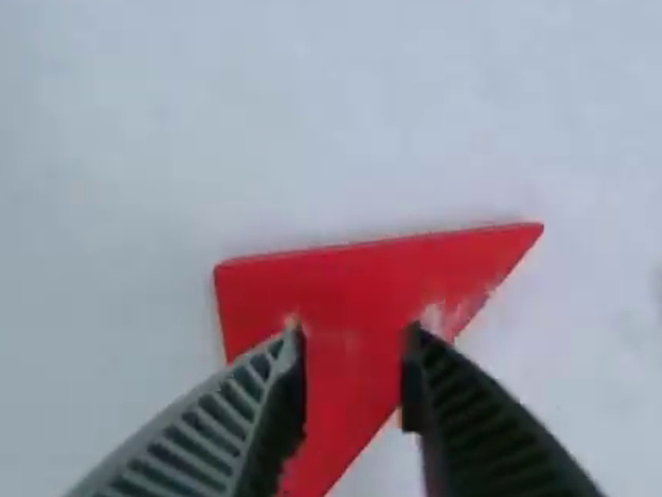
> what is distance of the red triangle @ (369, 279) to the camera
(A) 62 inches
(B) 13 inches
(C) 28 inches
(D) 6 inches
D
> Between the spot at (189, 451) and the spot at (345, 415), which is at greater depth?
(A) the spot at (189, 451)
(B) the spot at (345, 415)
B
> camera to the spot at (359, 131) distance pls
6 inches
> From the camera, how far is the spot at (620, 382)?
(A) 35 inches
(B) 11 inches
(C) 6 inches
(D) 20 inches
C
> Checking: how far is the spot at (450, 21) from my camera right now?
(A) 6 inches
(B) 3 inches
A
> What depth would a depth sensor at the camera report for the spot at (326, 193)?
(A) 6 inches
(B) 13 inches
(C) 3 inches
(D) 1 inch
A
